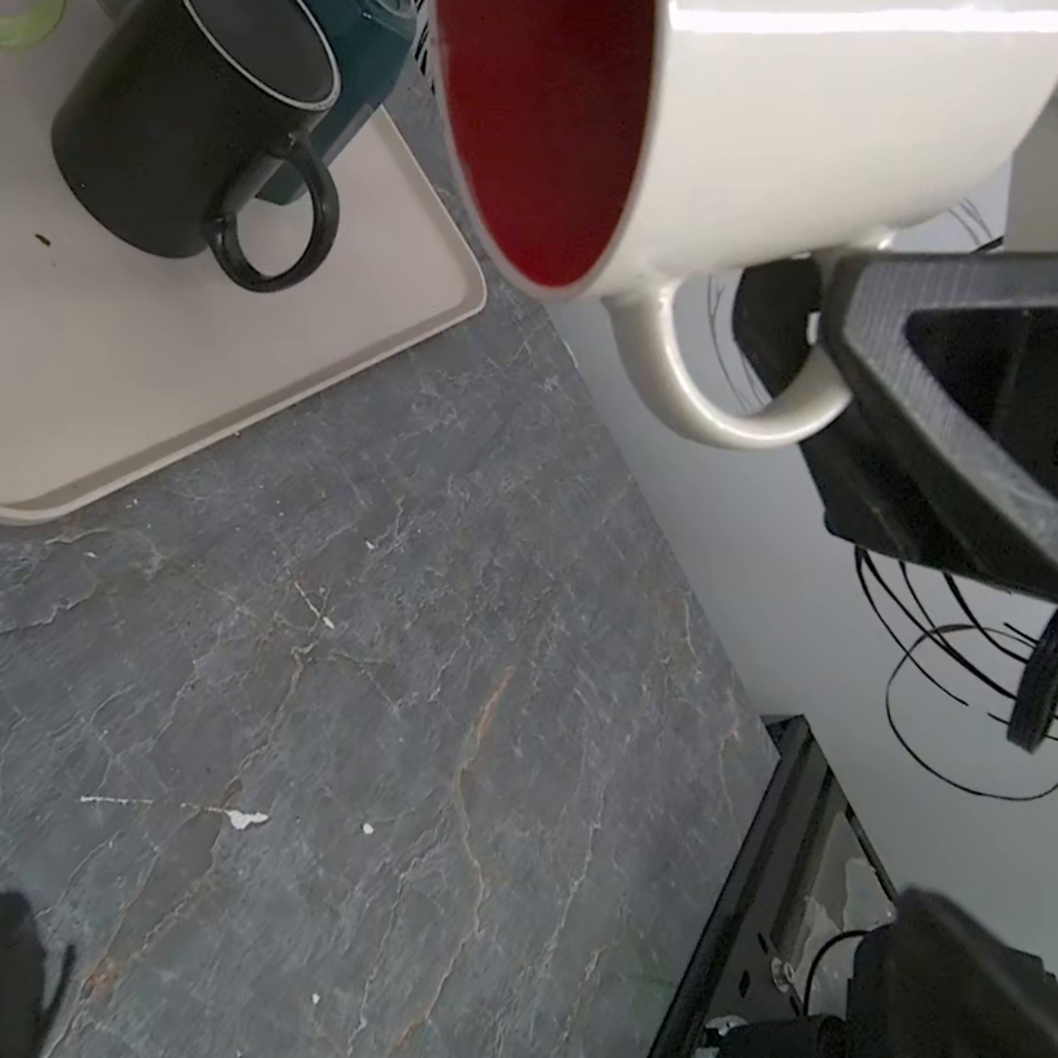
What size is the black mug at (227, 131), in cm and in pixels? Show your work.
Physical size ≈ 11.7 cm
Edges: (148, 251), (308, 10)
Size in pixels = sqrt((308 - 148)^2 + (251 - 10)^2) = 289 px
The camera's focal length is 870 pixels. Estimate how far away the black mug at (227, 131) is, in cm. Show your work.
Depth = focal length * physical size / size in pixels = 870 * 11.7 / 289 = 35.2 cm
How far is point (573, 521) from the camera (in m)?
0.558
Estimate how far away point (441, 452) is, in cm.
48.4
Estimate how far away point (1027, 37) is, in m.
0.131
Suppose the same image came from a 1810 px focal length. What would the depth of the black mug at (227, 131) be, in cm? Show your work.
Depth = focal length * physical size / size in pixels = 1810 * 11.7 / 289 = 73.3 cm
